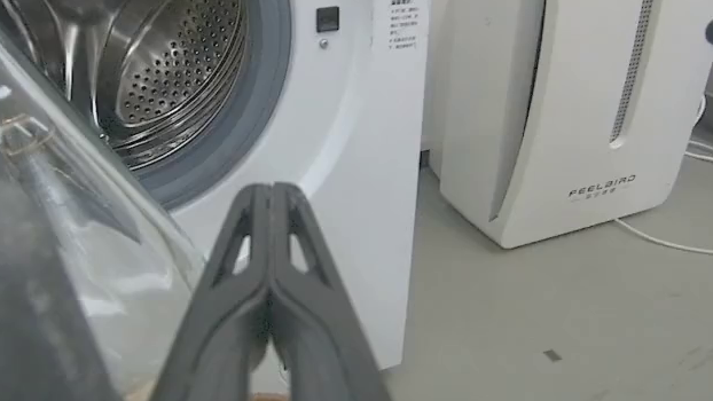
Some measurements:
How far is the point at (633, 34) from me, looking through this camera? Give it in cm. approximately 86.0 cm
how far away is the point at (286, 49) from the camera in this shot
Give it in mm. approximately 497 mm
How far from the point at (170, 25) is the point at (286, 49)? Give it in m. approximately 0.359 m
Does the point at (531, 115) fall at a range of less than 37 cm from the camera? no
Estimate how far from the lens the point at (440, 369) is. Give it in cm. approximately 79.6 cm
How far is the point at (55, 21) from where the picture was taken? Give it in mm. approximately 716 mm
